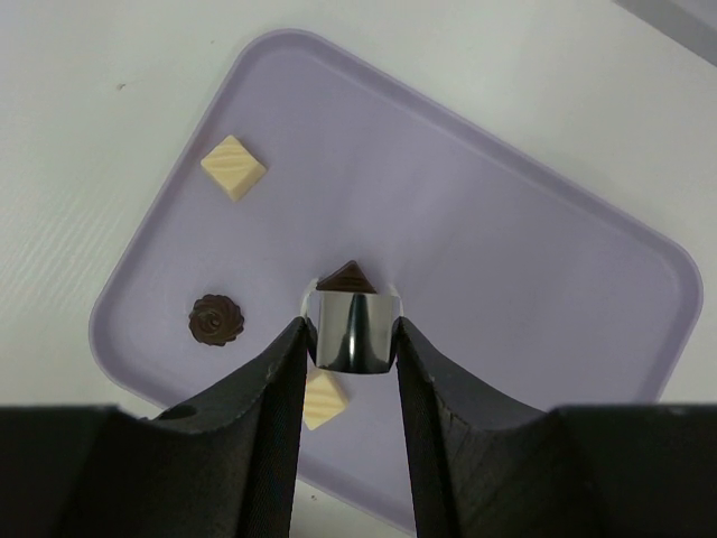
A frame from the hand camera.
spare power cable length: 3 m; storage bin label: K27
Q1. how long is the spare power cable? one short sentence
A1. The spare power cable is 3 m long.

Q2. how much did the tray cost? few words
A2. Can't tell from the photo

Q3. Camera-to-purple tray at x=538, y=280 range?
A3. 10.3 inches.

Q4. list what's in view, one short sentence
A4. A purple tray on a pale surface, two cream blocky pieces, a round dark brown swirled piece, a partly hidden dark brown piece, a shiny silver thing and black gripper fingers.

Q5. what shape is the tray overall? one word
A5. Rectangular

